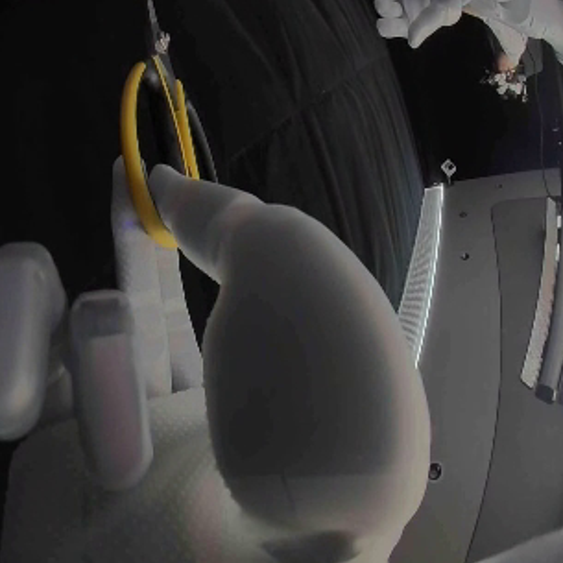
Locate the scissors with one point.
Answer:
(154, 143)

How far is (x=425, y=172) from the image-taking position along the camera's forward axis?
2609 mm

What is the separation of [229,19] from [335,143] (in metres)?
0.645

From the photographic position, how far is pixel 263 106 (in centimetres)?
76.2

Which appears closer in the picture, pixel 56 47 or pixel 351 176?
pixel 56 47

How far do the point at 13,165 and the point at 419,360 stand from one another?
1.925 m

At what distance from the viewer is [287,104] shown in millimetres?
854

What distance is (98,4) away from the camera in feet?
1.089

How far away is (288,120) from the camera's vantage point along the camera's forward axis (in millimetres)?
863

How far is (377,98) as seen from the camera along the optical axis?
161.6 centimetres

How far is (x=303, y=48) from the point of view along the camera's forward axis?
0.948 metres

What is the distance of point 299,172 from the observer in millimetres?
917

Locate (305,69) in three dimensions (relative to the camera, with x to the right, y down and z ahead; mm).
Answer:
(144, -734, 950)

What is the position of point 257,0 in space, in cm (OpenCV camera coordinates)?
(-3.3, -88.1, 74.1)

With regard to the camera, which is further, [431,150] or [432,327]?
[431,150]

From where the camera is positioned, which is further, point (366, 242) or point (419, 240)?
point (419, 240)

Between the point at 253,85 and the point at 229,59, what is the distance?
108 millimetres

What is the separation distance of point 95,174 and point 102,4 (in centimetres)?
37.3
